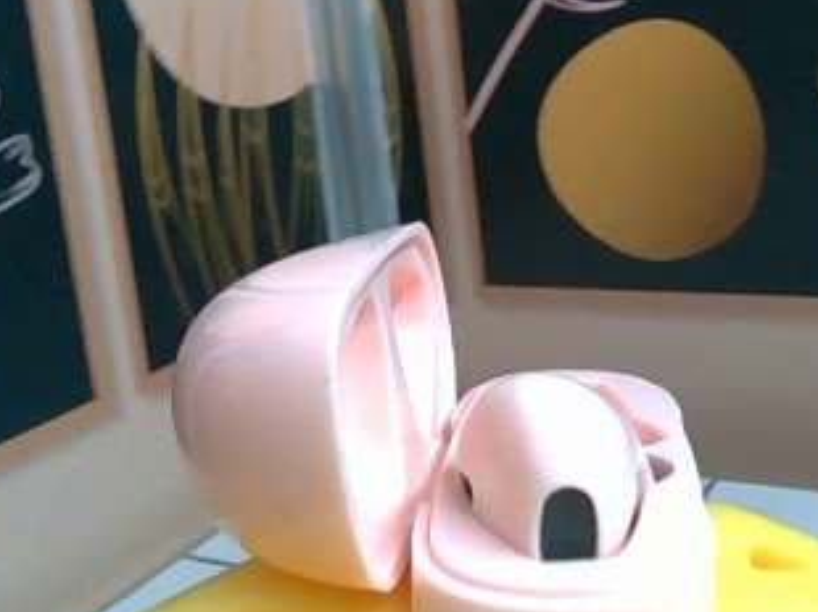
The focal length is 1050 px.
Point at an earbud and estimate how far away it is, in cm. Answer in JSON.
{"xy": [552, 468], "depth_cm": 6.7}
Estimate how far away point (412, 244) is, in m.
0.09
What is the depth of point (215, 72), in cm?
75.1
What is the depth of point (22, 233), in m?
0.61
